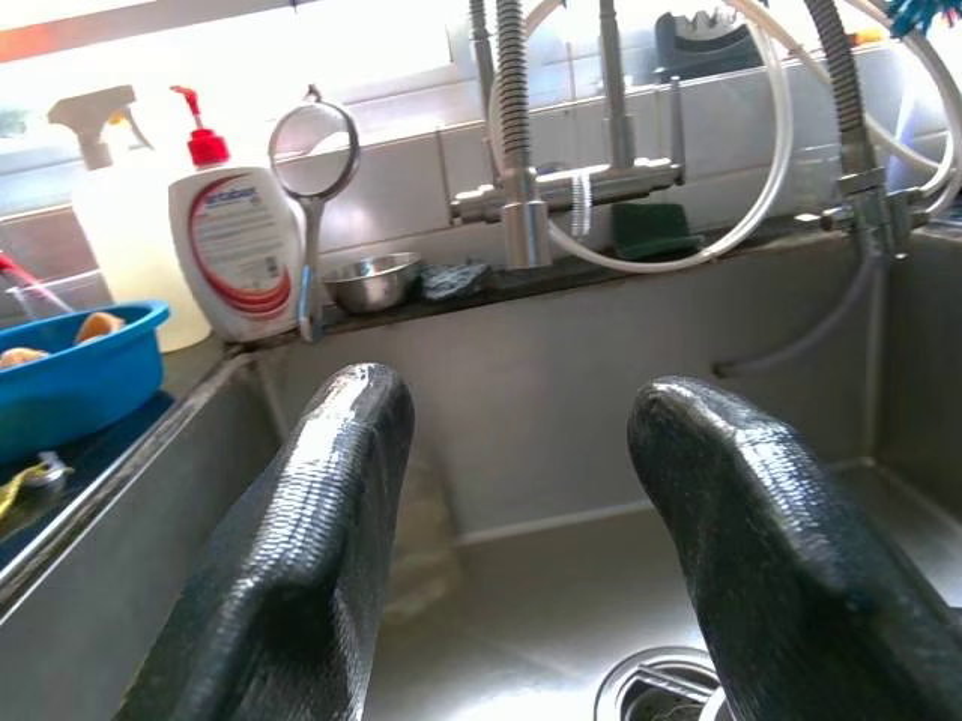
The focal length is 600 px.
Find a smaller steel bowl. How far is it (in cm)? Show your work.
Position in the image: (372, 284)
Edge pixels: (332, 298), (420, 269)
Span in pixels = sqrt((420 - 332)^2 + (298 - 269)^2) = 93 px
Real span ≈ 7.6 cm
Distance from the camera = focal length * real span / span in pixels = 600 * 7.6 / 93 = 49.0 cm
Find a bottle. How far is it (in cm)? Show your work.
Position in the image: (232, 217)
Edge pixels: (214, 132), (258, 338)
Span in pixels = sqrt((258 - 214)^2 + (338 - 132)^2) = 211 px
Real span ≈ 16.1 cm
Distance from the camera = focal length * real span / span in pixels = 600 * 16.1 / 211 = 45.8 cm
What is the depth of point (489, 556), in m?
0.550
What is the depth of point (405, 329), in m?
0.495
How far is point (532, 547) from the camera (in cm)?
55.0
